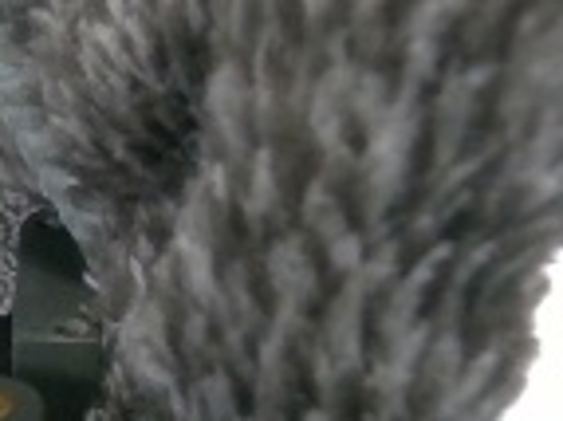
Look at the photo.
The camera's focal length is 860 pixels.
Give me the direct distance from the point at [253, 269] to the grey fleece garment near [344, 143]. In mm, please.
11

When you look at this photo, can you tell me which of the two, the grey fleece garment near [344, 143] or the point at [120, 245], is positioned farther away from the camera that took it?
point at [120, 245]

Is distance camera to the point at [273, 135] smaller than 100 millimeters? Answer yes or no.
yes

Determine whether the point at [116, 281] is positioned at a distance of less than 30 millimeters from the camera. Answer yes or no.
no

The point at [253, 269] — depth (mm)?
64

